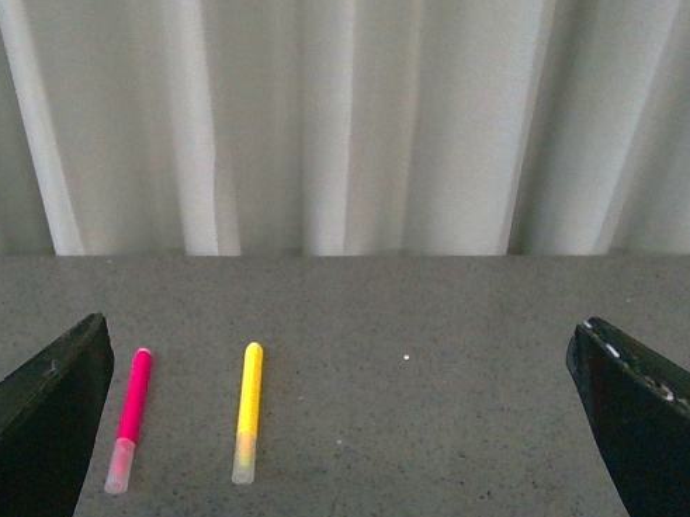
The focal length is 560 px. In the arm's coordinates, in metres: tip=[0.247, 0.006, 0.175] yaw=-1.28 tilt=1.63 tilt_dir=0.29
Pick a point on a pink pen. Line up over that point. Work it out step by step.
Pink pen: pixel (134, 408)
Where the gripper would land: below the picture
Gap right in the picture ≈ -0.136 m
Gap up in the picture ≈ 0.240 m
Picture right, in the arm's axes = (cos(yaw), sin(yaw)) = (cos(-1.28), sin(-1.28)) = (0.287, -0.958)
Picture up, in the arm's axes = (-sin(yaw), cos(yaw)) = (0.958, 0.287)
Move = gap right × picture right + gap up × picture up = -0.136 × (0.287, -0.958) + 0.240 × (0.958, 0.287) = (0.191, 0.199) m
Target = tip + move = (0.247, 0.006) + (0.191, 0.199) = (0.438, 0.205) m
Length of the move = √(0.191² + 0.199²) = 0.276 m
Lined up already (within 0.02 m)? 0.276 ≥ 0.02, so no
